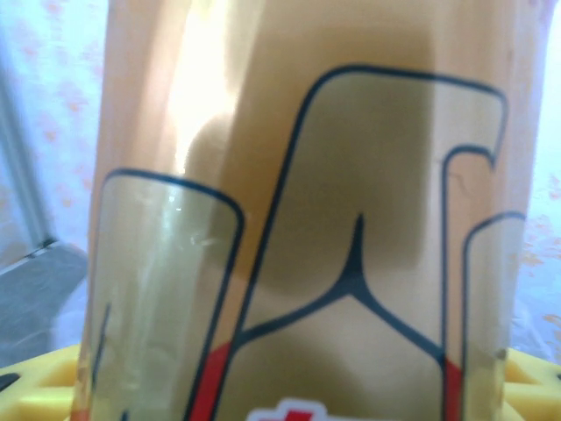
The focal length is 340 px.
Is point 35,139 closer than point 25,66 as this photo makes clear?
No

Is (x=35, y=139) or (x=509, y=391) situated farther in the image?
(x=35, y=139)

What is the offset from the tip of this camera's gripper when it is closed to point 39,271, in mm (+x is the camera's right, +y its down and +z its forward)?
(-411, 72, 478)

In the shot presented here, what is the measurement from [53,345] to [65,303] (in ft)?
0.249

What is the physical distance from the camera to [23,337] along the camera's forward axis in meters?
0.466

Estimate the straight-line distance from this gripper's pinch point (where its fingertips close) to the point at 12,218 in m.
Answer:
0.717

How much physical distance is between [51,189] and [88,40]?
30.7 centimetres

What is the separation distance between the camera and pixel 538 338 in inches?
12.35

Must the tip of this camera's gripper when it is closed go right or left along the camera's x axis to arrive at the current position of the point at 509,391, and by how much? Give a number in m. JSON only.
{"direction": "right", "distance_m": 0.038}

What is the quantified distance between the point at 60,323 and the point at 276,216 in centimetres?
56.5

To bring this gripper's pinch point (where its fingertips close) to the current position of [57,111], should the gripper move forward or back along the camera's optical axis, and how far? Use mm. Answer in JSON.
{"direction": "forward", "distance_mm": 411}

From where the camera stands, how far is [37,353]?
448 mm

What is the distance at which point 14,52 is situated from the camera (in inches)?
19.35

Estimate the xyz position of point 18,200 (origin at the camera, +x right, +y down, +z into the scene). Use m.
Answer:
(-0.471, -0.013, 0.603)

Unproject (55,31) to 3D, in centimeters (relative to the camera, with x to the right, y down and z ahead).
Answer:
(-29.4, -22.7, 43.6)

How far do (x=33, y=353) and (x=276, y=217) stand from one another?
54.7cm

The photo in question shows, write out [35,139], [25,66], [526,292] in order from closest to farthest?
[526,292] → [25,66] → [35,139]

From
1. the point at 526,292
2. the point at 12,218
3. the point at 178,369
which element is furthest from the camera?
the point at 12,218

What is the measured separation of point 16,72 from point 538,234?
69.1cm

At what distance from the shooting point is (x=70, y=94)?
47.5cm

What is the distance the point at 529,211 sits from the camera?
0.898ft

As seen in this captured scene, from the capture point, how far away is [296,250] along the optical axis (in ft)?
0.185

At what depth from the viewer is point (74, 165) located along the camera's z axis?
0.541 metres

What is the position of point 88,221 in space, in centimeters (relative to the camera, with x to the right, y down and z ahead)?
(-33.9, 2.4, 58.9)

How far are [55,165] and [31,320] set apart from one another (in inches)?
9.70

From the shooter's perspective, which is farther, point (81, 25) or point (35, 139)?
point (35, 139)

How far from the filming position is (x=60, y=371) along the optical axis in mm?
63
